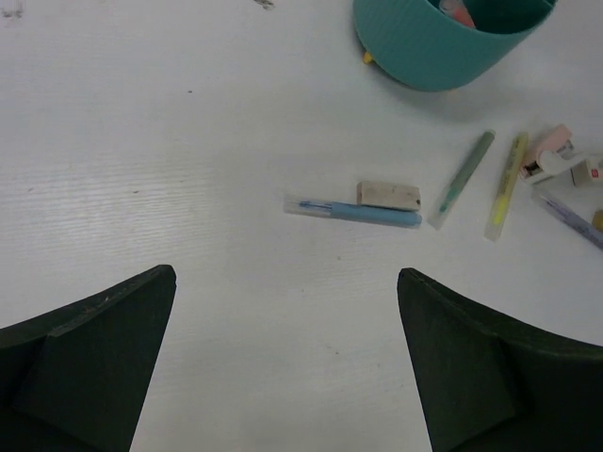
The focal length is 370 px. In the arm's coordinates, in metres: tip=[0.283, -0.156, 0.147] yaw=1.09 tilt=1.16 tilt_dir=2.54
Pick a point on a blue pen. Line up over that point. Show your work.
Blue pen: at (330, 209)
Spot straight below the gripper: (245, 298)
Error right in the picture ≈ 0.063 m
Error up in the picture ≈ 0.071 m
Picture right, in the arm's axes = (cos(yaw), sin(yaw)) = (cos(1.09), sin(1.09)) = (0.462, 0.887)
Picture up, in the arm's axes = (-sin(yaw), cos(yaw)) = (-0.887, 0.462)
Move = error right · picture right + error up · picture up = 0.063 · (0.462, 0.887) + 0.071 · (-0.887, 0.462) = (-0.034, 0.089) m
New position = tip + move = (0.283, -0.156) + (-0.034, 0.089) = (0.249, -0.067) m
Length of the move = √((-0.034)² + 0.089²) = 0.095 m
Lined up before moving (within 0.02 m)? 0.095 ≥ 0.02, so no
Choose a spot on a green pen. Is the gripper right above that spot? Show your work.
Green pen: at (448, 197)
Spot straight below the gripper: (245, 298)
Error right in the picture ≈ 0.174 m
Error up in the picture ≈ 0.092 m
Picture right, in the arm's axes = (cos(yaw), sin(yaw)) = (cos(1.09), sin(1.09)) = (0.462, 0.887)
Picture up, in the arm's axes = (-sin(yaw), cos(yaw)) = (-0.887, 0.462)
Move = error right · picture right + error up · picture up = 0.174 · (0.462, 0.887) + 0.092 · (-0.887, 0.462) = (-0.001, 0.197) m
New position = tip + move = (0.283, -0.156) + (-0.001, 0.197) = (0.282, 0.041) m
Length of the move = √((-0.001)² + 0.197²) = 0.197 m
Lined up (within 0.02 m)? 0.197 ≥ 0.02, so no
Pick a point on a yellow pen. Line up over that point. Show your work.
Yellow pen: at (499, 211)
Spot straight below the gripper: (245, 298)
Error right in the picture ≈ 0.228 m
Error up in the picture ≈ 0.083 m
Picture right, in the arm's axes = (cos(yaw), sin(yaw)) = (cos(1.09), sin(1.09)) = (0.462, 0.887)
Picture up, in the arm's axes = (-sin(yaw), cos(yaw)) = (-0.887, 0.462)
Move = error right · picture right + error up · picture up = 0.228 · (0.462, 0.887) + 0.083 · (-0.887, 0.462) = (0.032, 0.241) m
New position = tip + move = (0.283, -0.156) + (0.032, 0.241) = (0.315, 0.085) m
Length of the move = √(0.032² + 0.241²) = 0.243 m
Lined up before moving (within 0.02 m)? 0.243 ≥ 0.02, so no
